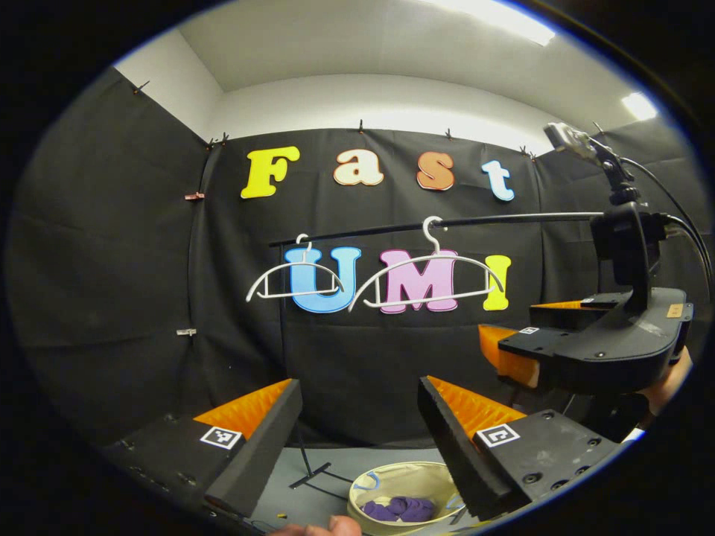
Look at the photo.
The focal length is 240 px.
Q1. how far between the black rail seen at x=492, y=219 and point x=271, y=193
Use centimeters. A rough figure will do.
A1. 95 cm

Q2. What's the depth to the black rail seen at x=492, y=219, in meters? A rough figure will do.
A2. 0.39 m

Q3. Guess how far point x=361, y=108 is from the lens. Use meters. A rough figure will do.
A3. 1.30 m

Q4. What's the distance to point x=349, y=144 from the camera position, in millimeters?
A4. 1055 mm

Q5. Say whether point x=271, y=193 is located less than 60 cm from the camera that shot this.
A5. no

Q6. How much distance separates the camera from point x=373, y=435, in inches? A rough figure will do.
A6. 38 in

